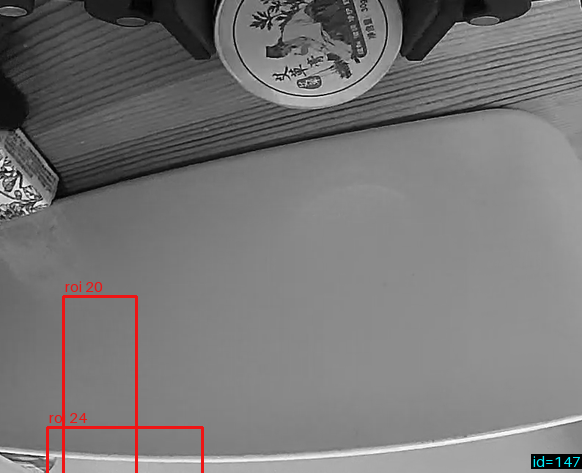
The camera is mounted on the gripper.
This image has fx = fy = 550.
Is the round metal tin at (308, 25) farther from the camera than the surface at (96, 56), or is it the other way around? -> The surface at (96, 56).
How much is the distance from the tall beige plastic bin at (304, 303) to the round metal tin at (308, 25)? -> 7.0 cm.
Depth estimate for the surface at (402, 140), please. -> 17.0 cm.
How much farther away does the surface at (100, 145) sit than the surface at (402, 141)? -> 3.2 cm.
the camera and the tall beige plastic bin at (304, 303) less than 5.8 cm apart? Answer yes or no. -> No.
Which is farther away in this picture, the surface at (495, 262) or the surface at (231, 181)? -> The surface at (231, 181).
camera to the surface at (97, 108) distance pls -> 18.7 cm.
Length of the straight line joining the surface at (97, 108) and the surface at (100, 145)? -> 1.9 cm.
